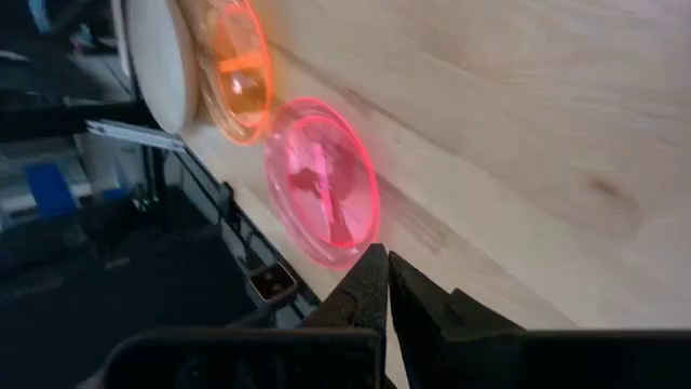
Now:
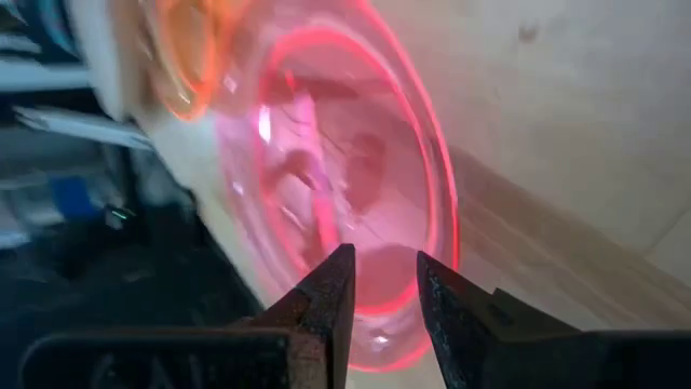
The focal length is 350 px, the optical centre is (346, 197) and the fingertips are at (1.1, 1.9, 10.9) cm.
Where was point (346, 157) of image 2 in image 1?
[336, 175]
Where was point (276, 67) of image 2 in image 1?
[303, 129]
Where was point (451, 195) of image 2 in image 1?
[378, 193]
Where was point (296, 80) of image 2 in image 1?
[313, 137]
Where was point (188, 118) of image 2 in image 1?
[240, 142]
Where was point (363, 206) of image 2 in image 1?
[343, 197]
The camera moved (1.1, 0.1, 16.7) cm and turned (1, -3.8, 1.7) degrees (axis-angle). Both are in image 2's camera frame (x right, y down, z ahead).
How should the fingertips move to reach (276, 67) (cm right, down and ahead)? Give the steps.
Same point in image 1: (303, 129)
Lens distortion: small
With the camera's turn undone = (303, 129) rotated by (-1, 3.8, -1.7) degrees = (325, 137)
Shift in y = 137 - 67 = 70 px
Pixels from centre = 137 - 197 = -60 px
Depth = (focal length · move down - pixels from centre · move ahead) / shift = (350 · 0.1 - (-60) · 16.7) / 70 = (35 - (-1002)) / 70 = 1037 / 70 = 14.8 cm
Right of the camera = (x - centre x) · depth / focal length = (276 - 346) · 14.8 / 350 = -3.0 cm
Down from the camera = (y - centre y) · depth / focal length = (67 - 197) · 14.8 / 350 = -5.5 cm
Offset = (right, down, depth) - fingertips = (-3.0, -5.5, 14.8) - (1.1, 1.9, 10.9) = (-4.1, -7.4, 3.9) cm
Between the fingers? no
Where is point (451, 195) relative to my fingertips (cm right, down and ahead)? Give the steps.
Same point in image 1: (378, 193)
Lens distortion: small
With the camera's turn undone = (378, 193) rotated by (-1, 3.8, -1.7) degrees = (402, 198)
Shift in x = 402 - 451 = -49 px
Pixels from centre = 402 - 346 = 56 px
Depth = (focal length · move right - pixels from centre · move ahead) / shift = (350 · 1.1 - 56 · 16.7) / (-49) = (385 - 935.2) / (-49) = -550.2 / (-49) = 11.2 cm
Right of the camera = (x - centre x) · depth / focal length = (451 - 346) · 11.2 / 350 = 3.4 cm
Down from the camera = (y - centre y) · depth / focal length = (195 - 197) · 11.2 / 350 = -0.1 cm
Offset = (right, down, depth) - fingertips = (3.4, -0.1, 11.2) - (1.1, 1.9, 10.9) = (2.3, -2.0, 0.3) cm
Between the fingers? maybe
